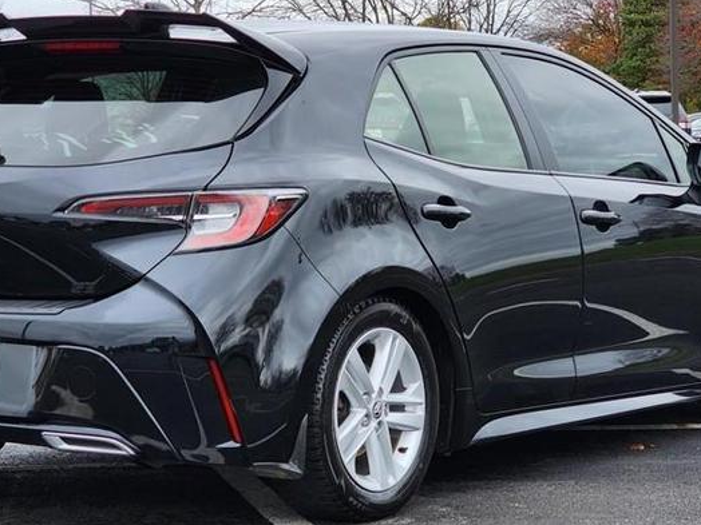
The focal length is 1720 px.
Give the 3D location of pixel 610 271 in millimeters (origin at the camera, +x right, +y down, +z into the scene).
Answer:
(938, 34, 6219)

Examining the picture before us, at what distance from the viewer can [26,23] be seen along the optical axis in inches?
209

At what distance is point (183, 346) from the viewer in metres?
4.76

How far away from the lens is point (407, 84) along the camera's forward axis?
5668 millimetres

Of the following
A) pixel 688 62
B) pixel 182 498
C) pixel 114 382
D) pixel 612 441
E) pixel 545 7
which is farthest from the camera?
pixel 688 62

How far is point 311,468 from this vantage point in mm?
5020

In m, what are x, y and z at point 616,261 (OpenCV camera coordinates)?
(0.96, 0.00, 6.25)

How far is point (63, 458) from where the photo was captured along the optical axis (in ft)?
20.7

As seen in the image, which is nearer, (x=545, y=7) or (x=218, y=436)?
(x=218, y=436)

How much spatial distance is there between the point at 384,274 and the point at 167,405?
797 millimetres

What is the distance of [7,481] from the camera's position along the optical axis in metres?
5.95

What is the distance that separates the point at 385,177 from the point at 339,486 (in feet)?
3.18

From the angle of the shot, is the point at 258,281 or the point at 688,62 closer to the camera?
the point at 258,281

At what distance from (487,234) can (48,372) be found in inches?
62.2

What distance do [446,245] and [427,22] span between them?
128ft

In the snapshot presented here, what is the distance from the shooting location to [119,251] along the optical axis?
4820 millimetres

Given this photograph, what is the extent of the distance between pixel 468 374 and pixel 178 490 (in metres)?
1.06

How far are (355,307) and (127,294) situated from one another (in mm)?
712

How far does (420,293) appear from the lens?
210 inches

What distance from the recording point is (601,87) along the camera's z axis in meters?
6.65

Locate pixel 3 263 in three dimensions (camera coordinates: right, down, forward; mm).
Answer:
(-1003, 4, 4963)

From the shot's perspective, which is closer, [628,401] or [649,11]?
[628,401]

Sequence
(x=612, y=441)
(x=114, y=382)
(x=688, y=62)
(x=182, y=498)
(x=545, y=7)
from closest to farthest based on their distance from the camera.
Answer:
(x=114, y=382), (x=182, y=498), (x=612, y=441), (x=545, y=7), (x=688, y=62)
